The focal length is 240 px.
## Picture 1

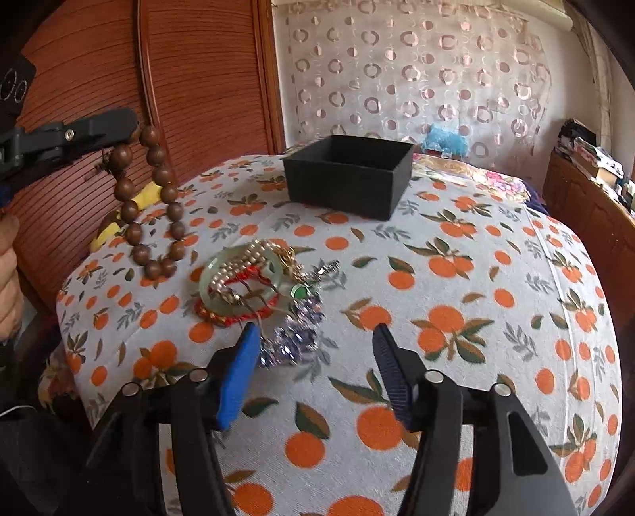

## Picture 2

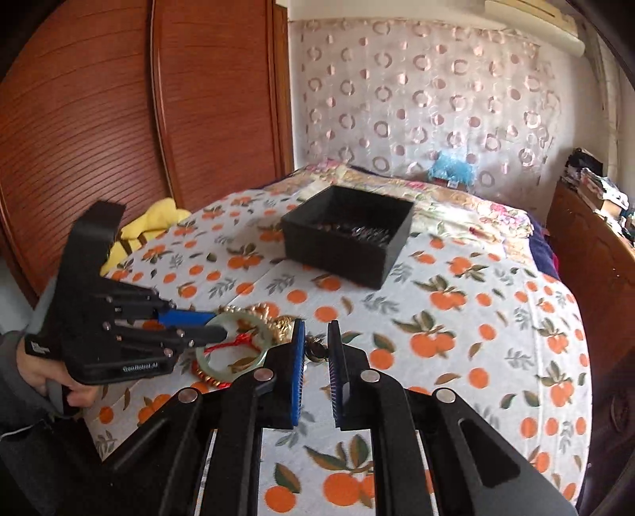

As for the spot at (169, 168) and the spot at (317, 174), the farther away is the spot at (317, 174).
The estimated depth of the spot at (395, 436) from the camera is 51 millimetres.
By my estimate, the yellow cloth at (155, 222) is 592 millimetres from the camera.
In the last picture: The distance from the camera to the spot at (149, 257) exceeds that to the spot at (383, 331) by 115 millimetres.
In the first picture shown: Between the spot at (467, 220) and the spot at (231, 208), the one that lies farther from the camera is the spot at (231, 208).
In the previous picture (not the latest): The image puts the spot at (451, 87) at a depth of 1296 millimetres.
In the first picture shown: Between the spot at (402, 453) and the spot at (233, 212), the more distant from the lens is the spot at (233, 212).
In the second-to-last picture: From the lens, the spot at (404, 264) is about 198 millimetres away.
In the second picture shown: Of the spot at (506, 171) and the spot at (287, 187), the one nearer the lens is the spot at (287, 187).
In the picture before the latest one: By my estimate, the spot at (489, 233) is 221 millimetres from the camera.
